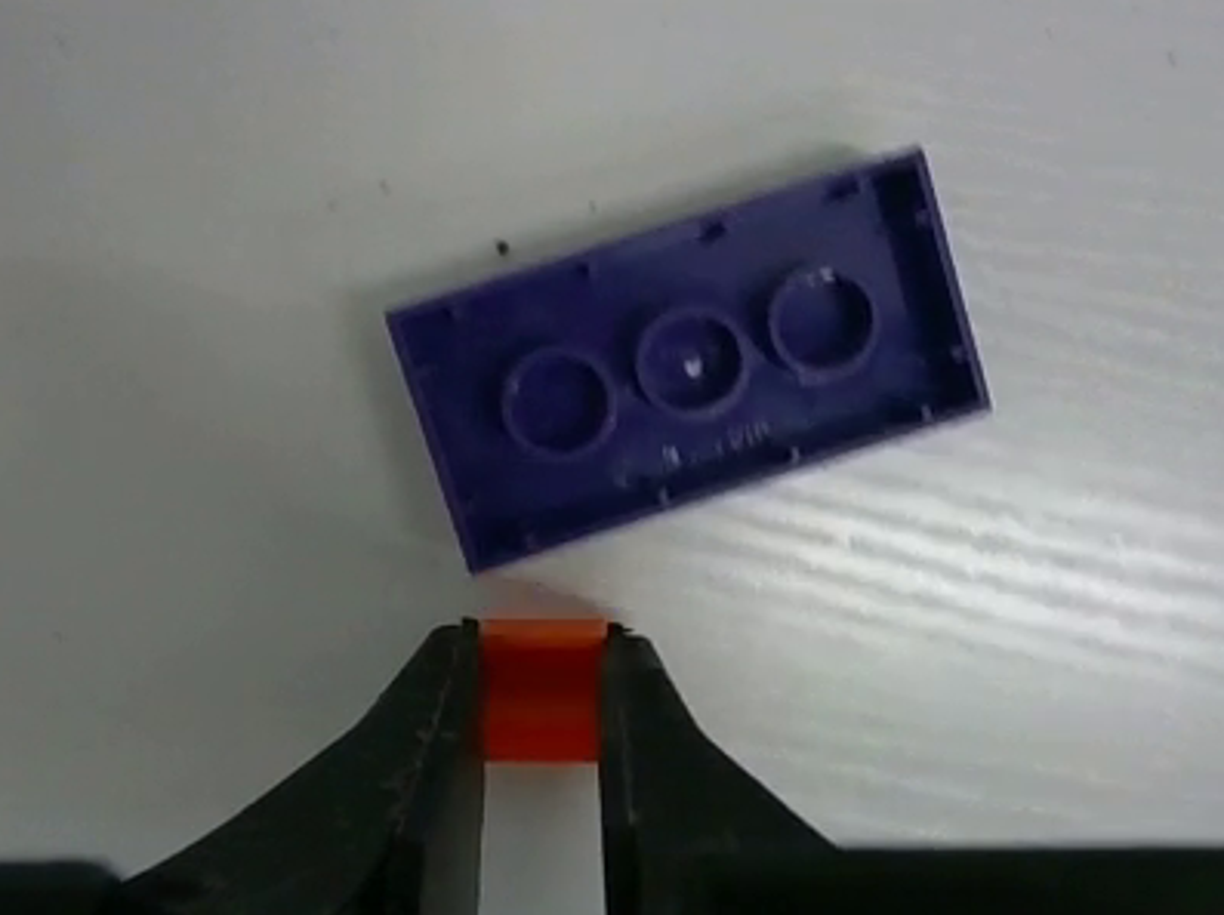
Is the breadth of the dark blue lego smaller than 1 cm? Write 1 for yes and 0 for no. 0
How long is the dark blue lego in cm? 6.5 cm
how far away is the dark blue lego from the camera in this shot
[cm] 14.0 cm
